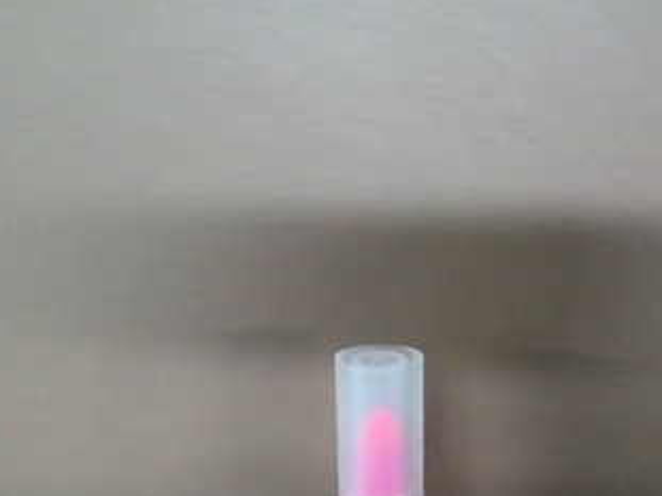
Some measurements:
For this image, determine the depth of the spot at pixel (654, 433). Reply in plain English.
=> The spot at pixel (654, 433) sits 16.7 cm from the camera.
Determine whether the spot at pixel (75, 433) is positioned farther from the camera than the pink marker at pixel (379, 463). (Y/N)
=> Y
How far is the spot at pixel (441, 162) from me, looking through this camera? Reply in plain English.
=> The camera sees the spot at pixel (441, 162) at a depth of 16.2 cm.
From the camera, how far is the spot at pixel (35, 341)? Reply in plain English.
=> From the lens, the spot at pixel (35, 341) is about 18.3 cm away.
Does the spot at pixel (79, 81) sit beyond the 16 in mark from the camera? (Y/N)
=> N
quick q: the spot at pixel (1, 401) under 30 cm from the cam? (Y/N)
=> Y
